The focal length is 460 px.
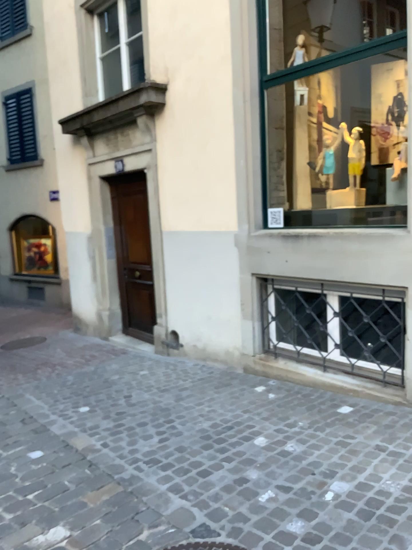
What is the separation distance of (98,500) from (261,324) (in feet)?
7.93

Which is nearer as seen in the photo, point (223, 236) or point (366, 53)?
point (366, 53)

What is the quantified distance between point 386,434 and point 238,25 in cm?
361

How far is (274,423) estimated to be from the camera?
3.29m

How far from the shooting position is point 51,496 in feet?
8.59

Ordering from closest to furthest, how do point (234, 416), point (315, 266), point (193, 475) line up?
point (193, 475) < point (234, 416) < point (315, 266)

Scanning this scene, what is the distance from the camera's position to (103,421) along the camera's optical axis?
365 cm

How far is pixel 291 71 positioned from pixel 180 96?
4.62 feet

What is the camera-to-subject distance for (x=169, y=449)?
3.07m

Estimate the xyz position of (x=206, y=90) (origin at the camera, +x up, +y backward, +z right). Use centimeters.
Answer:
(179, -462, 1)

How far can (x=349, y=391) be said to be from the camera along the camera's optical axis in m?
3.72

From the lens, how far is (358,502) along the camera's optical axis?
2295 mm

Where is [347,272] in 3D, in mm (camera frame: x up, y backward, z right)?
(-31, -3619, 1117)

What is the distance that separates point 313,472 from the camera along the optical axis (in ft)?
8.52

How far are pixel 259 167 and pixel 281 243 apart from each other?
766 mm

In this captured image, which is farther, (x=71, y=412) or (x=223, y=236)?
(x=223, y=236)

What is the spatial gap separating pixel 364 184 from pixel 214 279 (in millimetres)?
1773

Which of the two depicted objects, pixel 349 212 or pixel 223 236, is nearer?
pixel 349 212

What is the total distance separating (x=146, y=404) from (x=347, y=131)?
298 centimetres

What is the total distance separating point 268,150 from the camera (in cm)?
478

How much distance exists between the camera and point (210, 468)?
9.10 ft

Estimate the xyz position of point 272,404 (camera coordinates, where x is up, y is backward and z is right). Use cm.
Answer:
(-107, -366, 53)

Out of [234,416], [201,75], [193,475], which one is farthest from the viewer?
[201,75]
